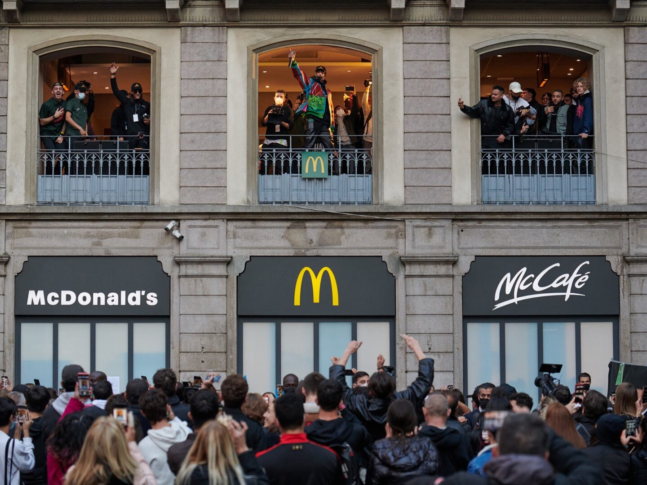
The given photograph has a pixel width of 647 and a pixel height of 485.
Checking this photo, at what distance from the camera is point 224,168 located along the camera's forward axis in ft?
64.4

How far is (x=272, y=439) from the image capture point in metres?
8.48

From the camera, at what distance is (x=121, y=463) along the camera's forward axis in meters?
6.08

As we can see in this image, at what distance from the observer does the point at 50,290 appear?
768 inches

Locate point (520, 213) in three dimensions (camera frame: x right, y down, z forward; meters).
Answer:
(3.91, -0.57, 19.56)

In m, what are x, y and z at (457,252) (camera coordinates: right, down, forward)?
(2.65, 0.20, 19.49)

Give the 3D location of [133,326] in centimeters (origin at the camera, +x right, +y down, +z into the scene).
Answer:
(-378, 167, 1954)

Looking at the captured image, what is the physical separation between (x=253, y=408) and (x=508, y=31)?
1343cm

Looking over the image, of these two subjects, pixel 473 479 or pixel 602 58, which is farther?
pixel 602 58

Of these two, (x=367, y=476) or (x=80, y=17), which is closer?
(x=367, y=476)

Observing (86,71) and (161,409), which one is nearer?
(161,409)

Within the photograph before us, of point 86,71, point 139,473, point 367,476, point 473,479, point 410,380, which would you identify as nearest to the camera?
point 473,479

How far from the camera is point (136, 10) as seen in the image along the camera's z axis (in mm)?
19960

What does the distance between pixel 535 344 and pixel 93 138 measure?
998 cm

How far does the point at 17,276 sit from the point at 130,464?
14.2 meters

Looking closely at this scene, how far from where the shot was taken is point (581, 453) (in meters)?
5.77

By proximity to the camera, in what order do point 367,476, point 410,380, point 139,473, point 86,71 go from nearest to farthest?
point 139,473 < point 367,476 < point 410,380 < point 86,71

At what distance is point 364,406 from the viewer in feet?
28.2

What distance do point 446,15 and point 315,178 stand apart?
13.9ft

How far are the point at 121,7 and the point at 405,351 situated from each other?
8985 mm

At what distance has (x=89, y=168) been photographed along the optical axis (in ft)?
67.1

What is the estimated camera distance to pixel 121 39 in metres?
20.1

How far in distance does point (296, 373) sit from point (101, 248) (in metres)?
4.60
